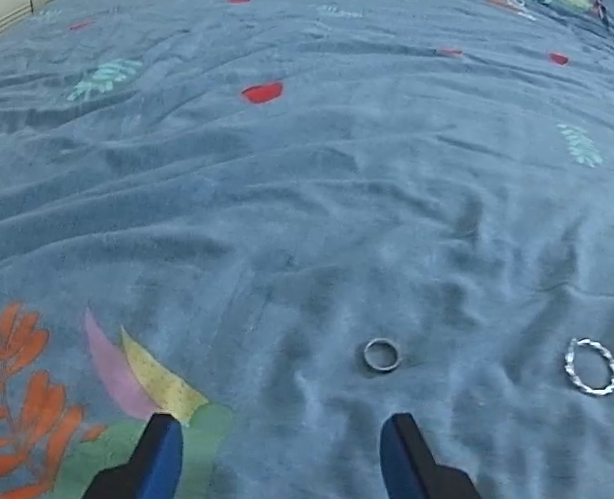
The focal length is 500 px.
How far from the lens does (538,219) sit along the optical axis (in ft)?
1.196

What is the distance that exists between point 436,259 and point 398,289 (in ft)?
0.130

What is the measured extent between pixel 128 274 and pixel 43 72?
0.390 m

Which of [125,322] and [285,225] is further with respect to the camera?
[285,225]

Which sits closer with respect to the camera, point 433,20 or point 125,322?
point 125,322

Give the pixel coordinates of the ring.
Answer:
[381, 355]

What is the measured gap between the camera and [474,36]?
715mm

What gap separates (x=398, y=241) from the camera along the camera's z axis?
1.081 feet

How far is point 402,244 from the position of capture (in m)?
0.328

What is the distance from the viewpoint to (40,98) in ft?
1.534

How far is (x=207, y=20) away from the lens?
2.114 ft

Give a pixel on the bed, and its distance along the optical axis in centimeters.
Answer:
(371,171), 38.3 centimeters

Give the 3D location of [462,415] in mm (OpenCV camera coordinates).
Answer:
(84, 87, 246)

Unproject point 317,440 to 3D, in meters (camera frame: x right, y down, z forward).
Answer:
(0.006, 0.093, 0.230)

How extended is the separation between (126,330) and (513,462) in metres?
0.223

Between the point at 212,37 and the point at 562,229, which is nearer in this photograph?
the point at 562,229

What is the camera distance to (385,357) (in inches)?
10.51

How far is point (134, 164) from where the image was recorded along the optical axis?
0.367 meters

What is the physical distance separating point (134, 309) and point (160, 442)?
0.188 m
